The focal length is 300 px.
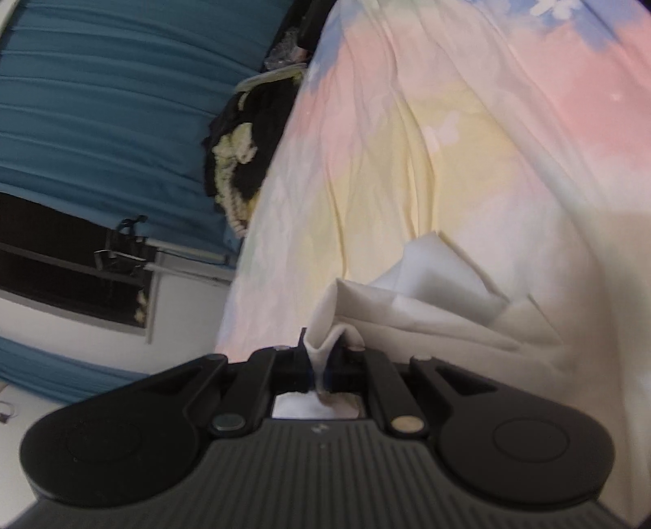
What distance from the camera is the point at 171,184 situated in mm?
1436

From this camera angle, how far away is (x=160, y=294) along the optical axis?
164.2 centimetres

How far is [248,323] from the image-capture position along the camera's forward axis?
0.621 meters

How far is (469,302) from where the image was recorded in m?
0.197

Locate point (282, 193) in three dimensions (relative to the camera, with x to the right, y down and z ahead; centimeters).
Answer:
(-7.5, -14.6, 61.6)

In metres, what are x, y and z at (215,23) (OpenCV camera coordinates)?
(-0.550, -1.291, 1.179)

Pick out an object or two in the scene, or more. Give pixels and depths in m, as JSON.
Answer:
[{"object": "sheet", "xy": [427, 142], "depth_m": 0.301}]

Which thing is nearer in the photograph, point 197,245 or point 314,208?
point 314,208

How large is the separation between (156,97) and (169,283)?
1052 mm

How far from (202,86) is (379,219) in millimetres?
1466

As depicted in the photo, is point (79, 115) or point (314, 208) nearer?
point (314, 208)

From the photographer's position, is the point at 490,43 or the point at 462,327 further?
the point at 490,43

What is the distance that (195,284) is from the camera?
5.581 ft

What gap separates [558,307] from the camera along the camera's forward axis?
161 millimetres

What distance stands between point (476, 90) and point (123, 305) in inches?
82.17

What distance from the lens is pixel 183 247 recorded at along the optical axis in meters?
1.278

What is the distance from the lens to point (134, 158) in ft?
4.253

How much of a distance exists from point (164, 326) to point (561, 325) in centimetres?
195.6
